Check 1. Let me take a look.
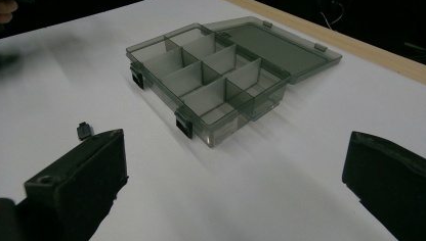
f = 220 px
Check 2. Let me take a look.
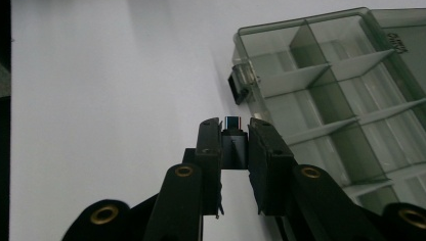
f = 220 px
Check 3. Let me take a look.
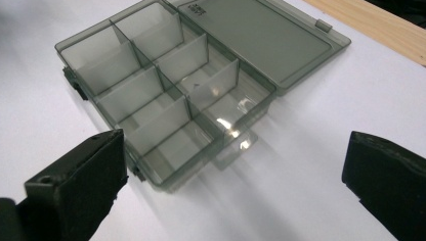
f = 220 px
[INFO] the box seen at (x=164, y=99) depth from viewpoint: 9 inches
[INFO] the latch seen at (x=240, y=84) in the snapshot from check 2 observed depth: 7 inches
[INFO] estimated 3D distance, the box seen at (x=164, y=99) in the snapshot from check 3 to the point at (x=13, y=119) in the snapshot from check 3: 7 inches
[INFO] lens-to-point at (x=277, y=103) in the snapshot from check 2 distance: 8 inches
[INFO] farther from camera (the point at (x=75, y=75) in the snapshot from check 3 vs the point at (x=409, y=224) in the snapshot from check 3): the point at (x=75, y=75) in the snapshot from check 3
